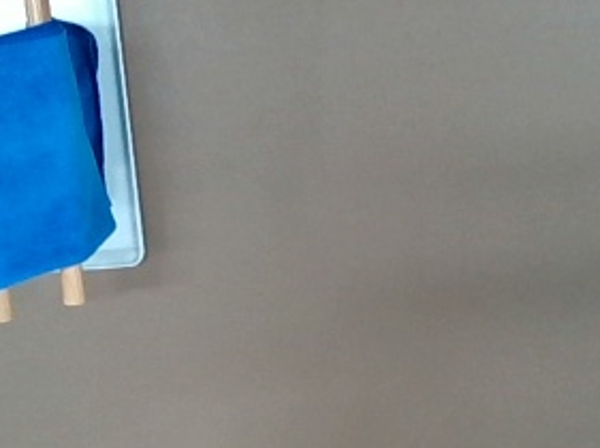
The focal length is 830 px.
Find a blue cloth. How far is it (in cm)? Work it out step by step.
Position in the image: (22, 90)
Endpoints: (16, 32), (40, 274)
Apparent size = √((40 - 16)² + (274 - 32)²) = 243 px
True size ≈ 14.8 cm
Depth = focal length · true size / apparent size = 830 · 14.8 / 243 = 50.6 cm
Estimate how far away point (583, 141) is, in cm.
61.6
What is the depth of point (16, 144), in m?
0.504
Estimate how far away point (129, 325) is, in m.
0.657
